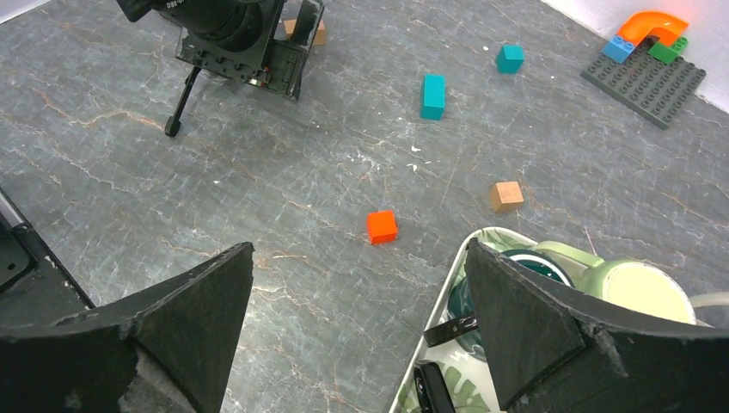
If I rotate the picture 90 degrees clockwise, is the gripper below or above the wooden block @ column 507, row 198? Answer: Above.
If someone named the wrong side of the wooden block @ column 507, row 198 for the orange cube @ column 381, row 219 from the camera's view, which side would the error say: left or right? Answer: Right.
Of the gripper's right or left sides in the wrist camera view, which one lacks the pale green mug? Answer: Left.
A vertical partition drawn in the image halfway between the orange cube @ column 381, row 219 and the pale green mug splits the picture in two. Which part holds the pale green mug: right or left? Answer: Right.
